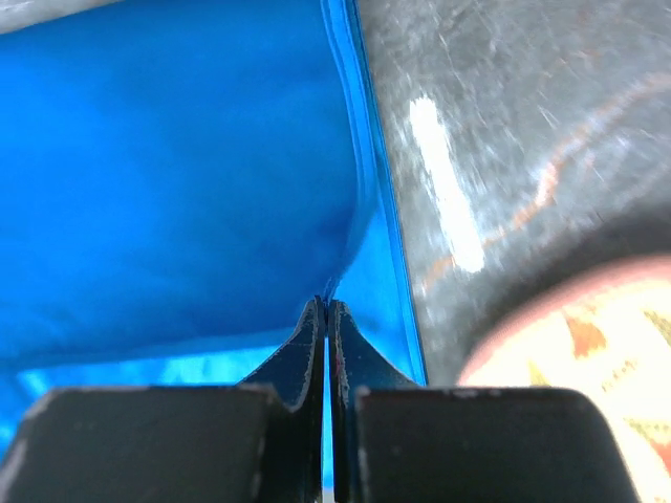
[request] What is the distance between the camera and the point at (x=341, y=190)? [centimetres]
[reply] It's 18 centimetres away.
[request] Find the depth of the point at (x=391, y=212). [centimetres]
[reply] Roughly 19 centimetres from the viewpoint.
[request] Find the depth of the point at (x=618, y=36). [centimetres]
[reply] 16 centimetres, roughly.
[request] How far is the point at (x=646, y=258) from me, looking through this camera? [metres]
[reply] 0.17 metres or so.
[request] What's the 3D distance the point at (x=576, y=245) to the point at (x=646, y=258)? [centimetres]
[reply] I get 3 centimetres.
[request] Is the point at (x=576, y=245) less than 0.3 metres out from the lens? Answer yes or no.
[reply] yes
